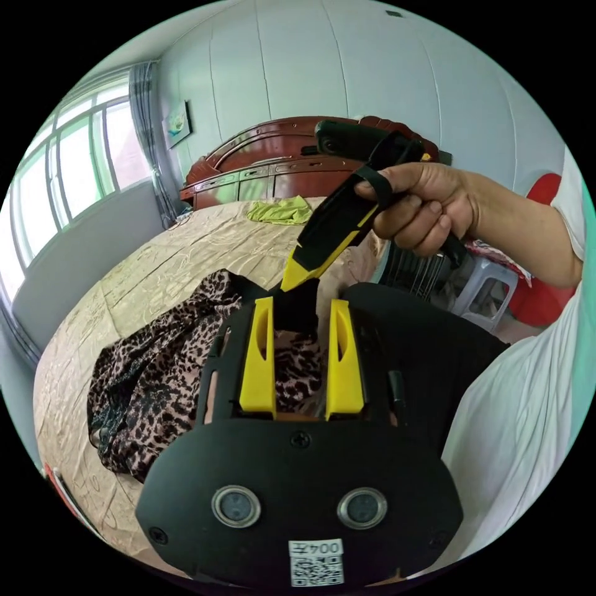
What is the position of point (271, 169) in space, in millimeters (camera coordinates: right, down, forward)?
(-229, -1056, 1137)

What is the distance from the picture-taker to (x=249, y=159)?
1.28 m

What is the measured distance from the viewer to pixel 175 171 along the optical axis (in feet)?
5.91

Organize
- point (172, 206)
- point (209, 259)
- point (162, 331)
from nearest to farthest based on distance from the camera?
point (162, 331) < point (209, 259) < point (172, 206)

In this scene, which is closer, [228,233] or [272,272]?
[272,272]

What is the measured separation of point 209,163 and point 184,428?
2.39 metres

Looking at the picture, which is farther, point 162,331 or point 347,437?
point 162,331

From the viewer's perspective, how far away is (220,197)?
1.48 metres

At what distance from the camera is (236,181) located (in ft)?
4.34

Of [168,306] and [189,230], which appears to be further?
[189,230]

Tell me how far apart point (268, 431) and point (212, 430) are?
0.78 inches

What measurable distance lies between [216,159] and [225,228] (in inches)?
47.53

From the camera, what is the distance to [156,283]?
2.234ft

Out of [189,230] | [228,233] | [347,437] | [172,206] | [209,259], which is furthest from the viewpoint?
[172,206]

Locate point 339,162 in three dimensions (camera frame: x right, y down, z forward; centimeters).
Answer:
(26.0, -92.4, 92.2)

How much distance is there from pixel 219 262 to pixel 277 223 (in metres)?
0.48

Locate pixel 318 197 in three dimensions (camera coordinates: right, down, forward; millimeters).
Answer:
(119, -708, 1054)

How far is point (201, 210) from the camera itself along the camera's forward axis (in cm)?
161.4

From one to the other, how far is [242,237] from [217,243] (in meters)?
0.15

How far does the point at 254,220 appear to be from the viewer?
1.13 metres

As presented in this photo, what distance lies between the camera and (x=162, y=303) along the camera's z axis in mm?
569

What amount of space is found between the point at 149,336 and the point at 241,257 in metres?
0.49

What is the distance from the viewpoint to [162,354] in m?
0.35
